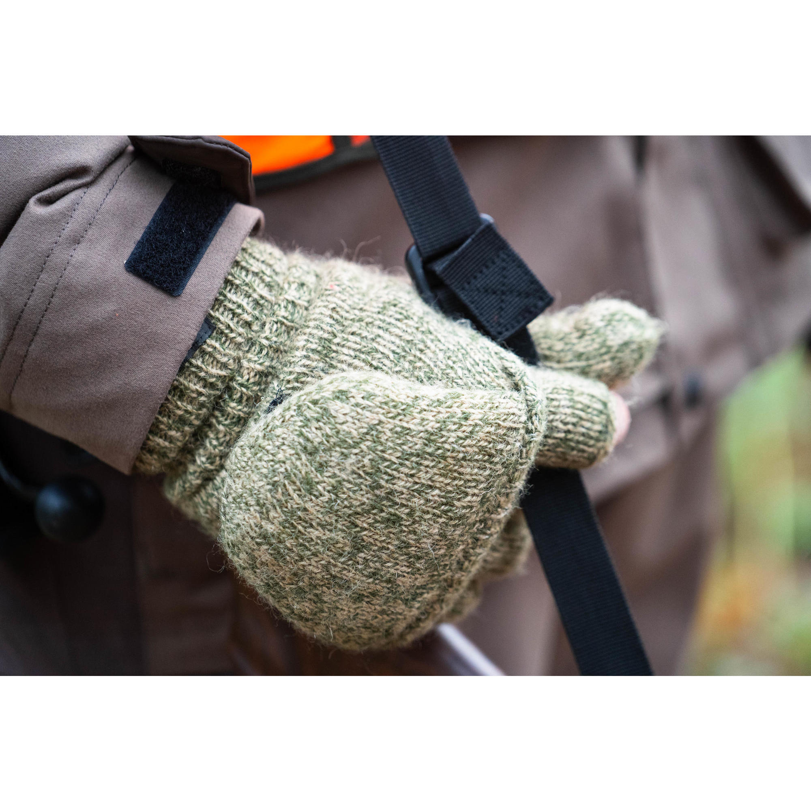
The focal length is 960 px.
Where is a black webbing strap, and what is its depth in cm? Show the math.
Pixel: (494, 305)
Endpoints: (417, 139), (623, 674)
Size in pixels = sqrt((623 - 417)**2 + (674 - 139)**2) = 573 px
Real size ~ 22.5 cm
Depth = focal length * real size / size in pixels = 960 * 22.5 / 573 = 37.7 cm
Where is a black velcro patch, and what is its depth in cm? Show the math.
Pixel: (178, 235)
Endpoints: (146, 280), (211, 188)
Size in pixels = sqrt((211 - 146)**2 + (280 - 188)**2) = 113 px
Real size ~ 4.1 cm
Depth = focal length * real size / size in pixels = 960 * 4.1 / 113 = 34.8 cm
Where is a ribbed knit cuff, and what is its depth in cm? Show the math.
Pixel: (230, 364)
Endpoints: (172, 471), (296, 254)
Size in pixels = sqrt((296 - 172)**2 + (471 - 254)**2) = 250 px
Real size ~ 9.2 cm
Depth = focal length * real size / size in pixels = 960 * 9.2 / 250 = 35.3 cm
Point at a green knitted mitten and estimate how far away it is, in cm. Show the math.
Pixel: (376, 441)
Endpoints: (137, 465), (611, 408)
Size in pixels = sqrt((611 - 137)**2 + (465 - 408)**2) = 477 px
Real size ~ 17.3 cm
Depth = focal length * real size / size in pixels = 960 * 17.3 / 477 = 34.8 cm
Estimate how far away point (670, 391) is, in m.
0.531
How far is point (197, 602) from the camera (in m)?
0.448
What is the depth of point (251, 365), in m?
0.350
